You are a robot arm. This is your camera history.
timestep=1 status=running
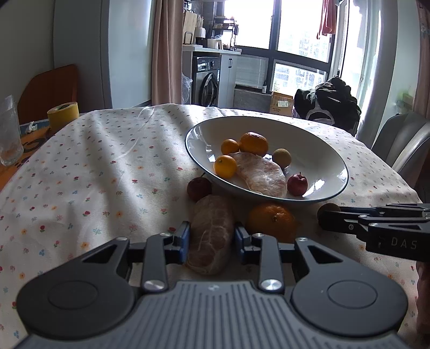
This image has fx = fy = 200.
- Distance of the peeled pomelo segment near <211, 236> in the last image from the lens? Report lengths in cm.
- 12.6 cm
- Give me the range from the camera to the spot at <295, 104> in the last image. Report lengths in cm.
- 108.0 cm
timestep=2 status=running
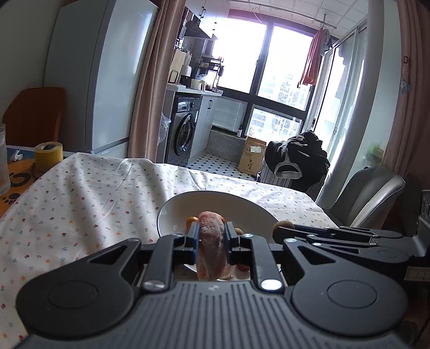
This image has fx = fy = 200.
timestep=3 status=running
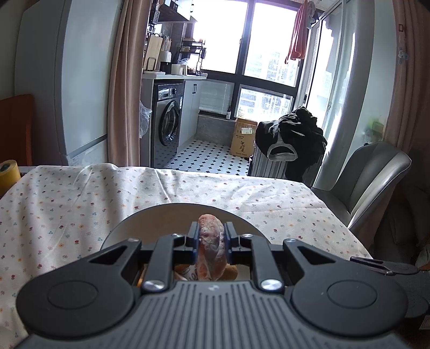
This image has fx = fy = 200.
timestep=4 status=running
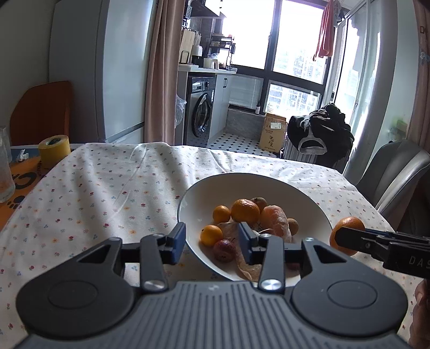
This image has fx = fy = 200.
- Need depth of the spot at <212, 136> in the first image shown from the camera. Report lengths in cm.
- 27.4 cm
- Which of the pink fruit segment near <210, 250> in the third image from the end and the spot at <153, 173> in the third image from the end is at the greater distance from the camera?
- the spot at <153, 173> in the third image from the end
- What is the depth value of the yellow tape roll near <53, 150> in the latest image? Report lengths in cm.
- 31.7 cm
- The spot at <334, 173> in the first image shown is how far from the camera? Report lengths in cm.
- 21.5 cm
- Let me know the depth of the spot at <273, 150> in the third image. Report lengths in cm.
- 112.3 cm
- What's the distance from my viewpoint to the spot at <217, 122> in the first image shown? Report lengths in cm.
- 28.9 cm
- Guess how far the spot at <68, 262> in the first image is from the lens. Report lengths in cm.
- 6.0 cm
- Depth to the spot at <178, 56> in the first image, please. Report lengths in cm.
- 105.2 cm
